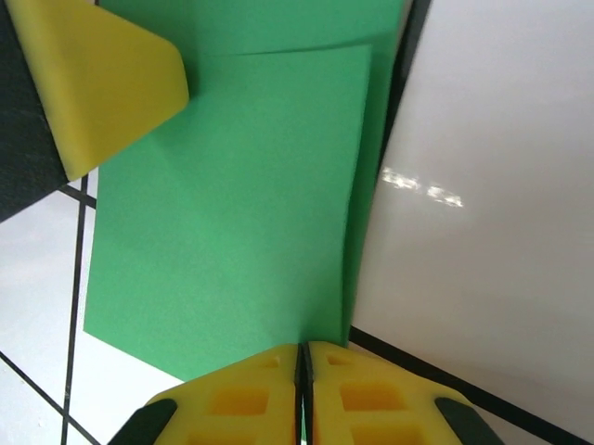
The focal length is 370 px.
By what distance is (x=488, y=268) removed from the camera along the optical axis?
72 mm

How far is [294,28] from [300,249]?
0.05 meters

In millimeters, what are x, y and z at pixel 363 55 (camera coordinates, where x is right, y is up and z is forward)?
(14, 35, 74)

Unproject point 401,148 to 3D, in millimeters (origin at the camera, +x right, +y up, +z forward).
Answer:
(22, 16, 76)

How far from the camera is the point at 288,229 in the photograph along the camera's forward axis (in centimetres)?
8.8

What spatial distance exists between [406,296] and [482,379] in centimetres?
2.2

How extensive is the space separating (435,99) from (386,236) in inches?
1.17

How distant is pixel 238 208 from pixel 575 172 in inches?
2.79

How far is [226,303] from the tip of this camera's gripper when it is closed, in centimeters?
2.6

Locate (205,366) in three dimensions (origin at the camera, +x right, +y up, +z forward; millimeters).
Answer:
(-27, -42, 109)

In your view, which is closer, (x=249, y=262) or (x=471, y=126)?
(x=471, y=126)

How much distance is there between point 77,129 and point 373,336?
0.07 metres

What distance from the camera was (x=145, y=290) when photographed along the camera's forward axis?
11.7cm

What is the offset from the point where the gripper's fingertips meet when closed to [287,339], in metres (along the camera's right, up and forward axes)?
(-0.004, 0.005, 0.001)

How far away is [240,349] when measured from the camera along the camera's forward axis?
0.10 m

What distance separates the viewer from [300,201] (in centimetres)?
8.6

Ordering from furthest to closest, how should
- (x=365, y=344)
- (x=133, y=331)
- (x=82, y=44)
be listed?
1. (x=133, y=331)
2. (x=365, y=344)
3. (x=82, y=44)

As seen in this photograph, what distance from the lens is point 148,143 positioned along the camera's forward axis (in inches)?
4.22

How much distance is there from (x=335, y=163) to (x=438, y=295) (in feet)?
0.12

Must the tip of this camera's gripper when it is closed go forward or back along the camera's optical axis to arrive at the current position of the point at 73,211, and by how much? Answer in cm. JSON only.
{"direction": "forward", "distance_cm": 4.2}

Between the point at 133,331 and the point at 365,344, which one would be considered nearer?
the point at 365,344

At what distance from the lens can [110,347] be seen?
0.14m

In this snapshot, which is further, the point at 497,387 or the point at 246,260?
the point at 246,260

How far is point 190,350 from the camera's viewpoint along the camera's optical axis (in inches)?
4.37

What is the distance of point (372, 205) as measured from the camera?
0.266 ft

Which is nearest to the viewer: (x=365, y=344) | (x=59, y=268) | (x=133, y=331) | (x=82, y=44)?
(x=82, y=44)

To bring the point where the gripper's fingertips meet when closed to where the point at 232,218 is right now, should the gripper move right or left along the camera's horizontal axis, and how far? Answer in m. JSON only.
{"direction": "left", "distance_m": 0.019}
